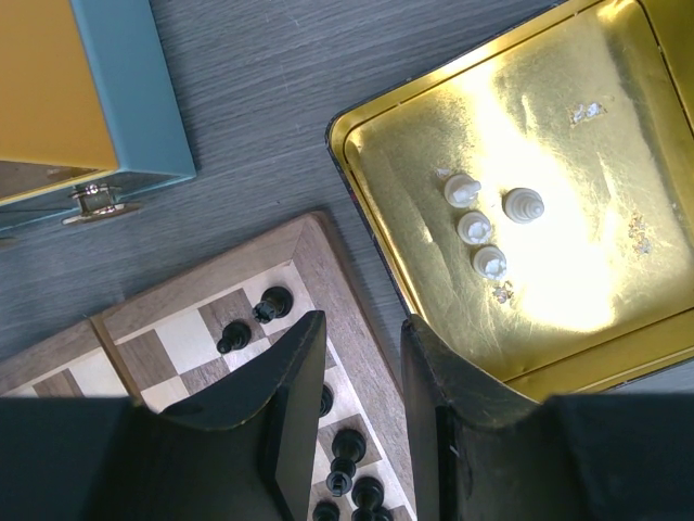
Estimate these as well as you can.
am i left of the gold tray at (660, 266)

Yes

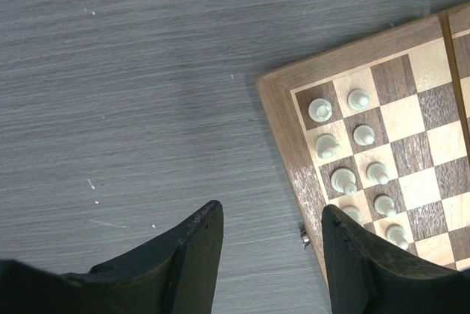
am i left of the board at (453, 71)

Yes

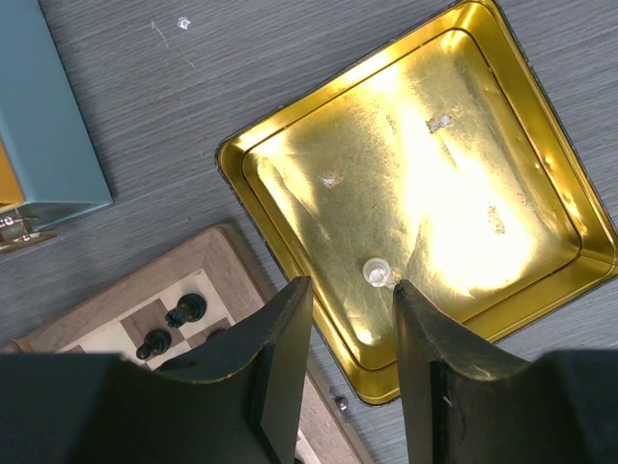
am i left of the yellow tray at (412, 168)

Yes

